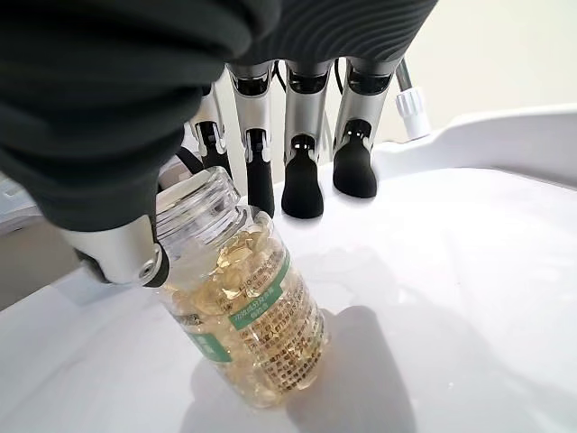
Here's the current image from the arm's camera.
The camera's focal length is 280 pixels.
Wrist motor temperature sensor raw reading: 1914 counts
- Depth of the capsule bottle at (x=248, y=311) from the viewer?
- It's 8.7 centimetres away.
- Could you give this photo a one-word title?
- Grasp
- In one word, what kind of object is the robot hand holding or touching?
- Bottle
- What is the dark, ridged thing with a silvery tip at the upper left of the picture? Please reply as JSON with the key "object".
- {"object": "robot thumb"}
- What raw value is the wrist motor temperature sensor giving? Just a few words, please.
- 1914 counts
